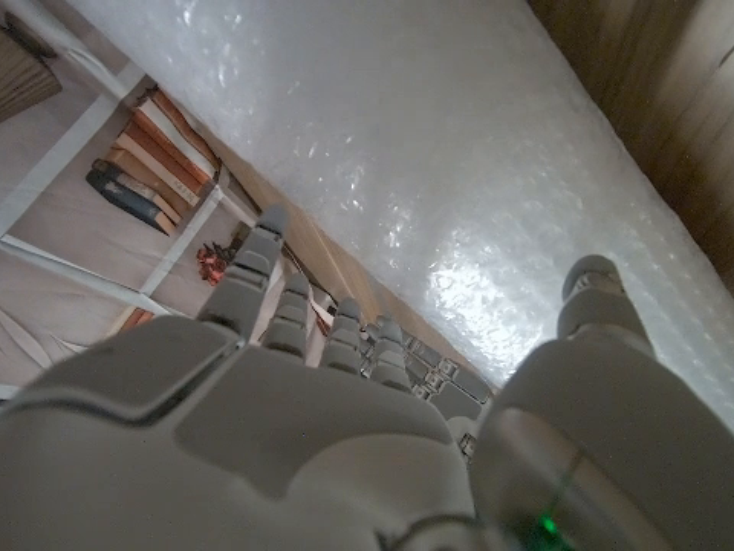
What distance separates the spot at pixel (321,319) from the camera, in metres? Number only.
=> 0.931
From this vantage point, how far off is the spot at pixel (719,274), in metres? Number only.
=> 0.190
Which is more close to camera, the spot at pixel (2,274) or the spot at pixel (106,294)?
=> spot at pixel (2,274)
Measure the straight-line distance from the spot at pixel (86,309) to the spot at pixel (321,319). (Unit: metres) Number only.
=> 0.522
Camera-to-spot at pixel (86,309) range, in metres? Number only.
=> 0.482
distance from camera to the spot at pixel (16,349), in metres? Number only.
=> 0.437
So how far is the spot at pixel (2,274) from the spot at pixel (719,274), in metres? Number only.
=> 0.653
